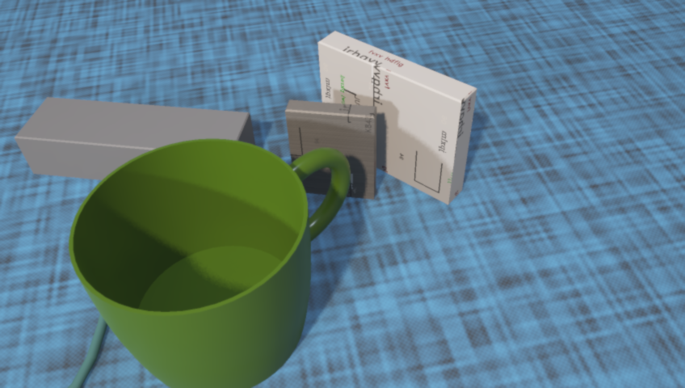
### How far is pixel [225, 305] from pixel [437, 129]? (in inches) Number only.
6.2

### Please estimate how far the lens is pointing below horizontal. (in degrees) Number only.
46

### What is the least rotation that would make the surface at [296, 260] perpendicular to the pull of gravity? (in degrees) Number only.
90

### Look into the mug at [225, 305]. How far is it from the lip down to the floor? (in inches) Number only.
2.7

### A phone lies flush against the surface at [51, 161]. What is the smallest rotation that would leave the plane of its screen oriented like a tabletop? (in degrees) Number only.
90

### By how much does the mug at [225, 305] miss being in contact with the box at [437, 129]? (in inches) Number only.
1.8

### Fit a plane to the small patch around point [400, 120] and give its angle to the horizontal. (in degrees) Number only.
90

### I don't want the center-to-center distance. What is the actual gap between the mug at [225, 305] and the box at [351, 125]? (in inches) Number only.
0.8

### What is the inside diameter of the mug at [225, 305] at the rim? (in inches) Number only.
3.7

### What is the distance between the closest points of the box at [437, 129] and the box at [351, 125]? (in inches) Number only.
0.6

